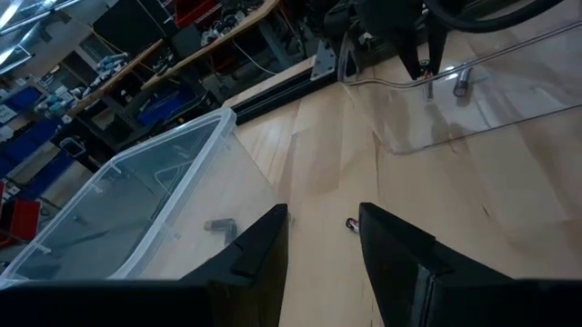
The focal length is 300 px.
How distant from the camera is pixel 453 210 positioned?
25.0 cm

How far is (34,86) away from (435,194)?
5.54 meters

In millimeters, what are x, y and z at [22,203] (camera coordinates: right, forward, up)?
(-2678, 2881, -366)

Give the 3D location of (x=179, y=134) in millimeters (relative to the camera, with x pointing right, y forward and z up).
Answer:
(-125, 325, 34)

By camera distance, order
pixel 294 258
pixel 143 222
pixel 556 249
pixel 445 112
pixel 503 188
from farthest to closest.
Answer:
pixel 143 222 → pixel 294 258 → pixel 445 112 → pixel 503 188 → pixel 556 249

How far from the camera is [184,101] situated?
2.94 m

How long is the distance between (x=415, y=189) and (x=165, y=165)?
0.961 ft

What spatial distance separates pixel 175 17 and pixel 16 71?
2936mm

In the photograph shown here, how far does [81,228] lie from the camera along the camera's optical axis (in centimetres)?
36.3

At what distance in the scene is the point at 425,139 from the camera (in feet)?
1.02

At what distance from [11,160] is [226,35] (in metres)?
3.49

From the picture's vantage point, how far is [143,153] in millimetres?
367

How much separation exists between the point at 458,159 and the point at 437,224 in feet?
0.25

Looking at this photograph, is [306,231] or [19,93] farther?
[19,93]

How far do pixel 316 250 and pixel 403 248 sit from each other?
0.784 ft

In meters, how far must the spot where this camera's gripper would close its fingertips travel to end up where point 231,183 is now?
0.17

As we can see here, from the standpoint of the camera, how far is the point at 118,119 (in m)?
3.30

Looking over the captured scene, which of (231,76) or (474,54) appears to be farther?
(231,76)

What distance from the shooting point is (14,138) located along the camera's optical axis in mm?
3801

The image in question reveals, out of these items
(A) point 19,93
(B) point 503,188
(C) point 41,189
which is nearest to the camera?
(B) point 503,188

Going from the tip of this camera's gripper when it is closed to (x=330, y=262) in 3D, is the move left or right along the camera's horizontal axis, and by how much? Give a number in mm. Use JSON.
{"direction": "right", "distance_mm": 26}

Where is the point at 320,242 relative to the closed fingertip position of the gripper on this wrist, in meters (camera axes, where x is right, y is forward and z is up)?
(0.018, 0.193, -0.059)

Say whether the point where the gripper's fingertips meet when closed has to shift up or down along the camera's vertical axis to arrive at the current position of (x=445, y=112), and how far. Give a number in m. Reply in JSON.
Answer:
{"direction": "up", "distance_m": 0.070}

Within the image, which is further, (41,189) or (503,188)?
(41,189)

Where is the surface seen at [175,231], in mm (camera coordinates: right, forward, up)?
(-80, 200, -44)

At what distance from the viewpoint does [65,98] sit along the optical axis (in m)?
3.03

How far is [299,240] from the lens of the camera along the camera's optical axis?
0.32 meters
